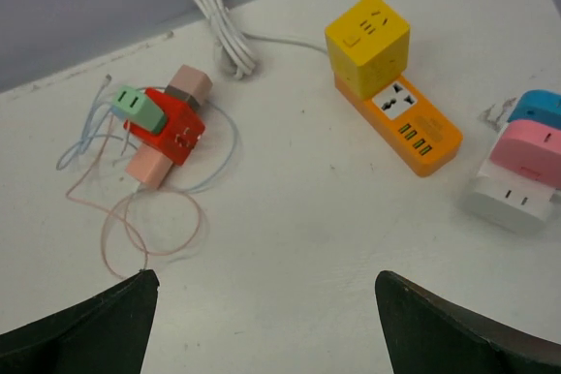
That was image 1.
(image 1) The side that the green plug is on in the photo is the left.
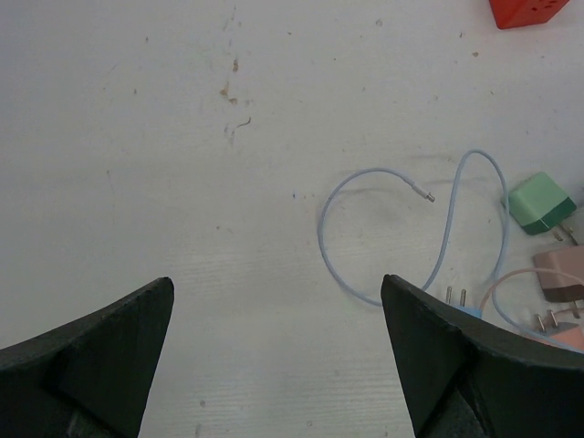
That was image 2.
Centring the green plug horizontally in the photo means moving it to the left.
